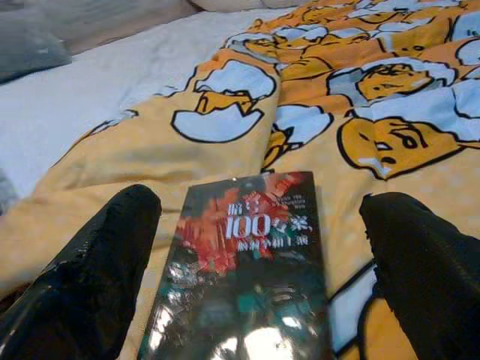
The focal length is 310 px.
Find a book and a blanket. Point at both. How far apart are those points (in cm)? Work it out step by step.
Book: pixel (241, 295), depth: about 23.1 cm
Blanket: pixel (354, 91), depth: about 48.0 cm
Gap across the image: about 29.0 cm
Depth gap = 48.0 - 23.1 = 24.9 cm
Total distance = sqrt(gap across the image^2 + depth gap^2) = sqrt(29.0^2 + 24.9^2) = 38.2 cm
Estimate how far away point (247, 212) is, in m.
0.292
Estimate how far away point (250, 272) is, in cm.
24.4
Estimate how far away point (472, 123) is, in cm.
34.9
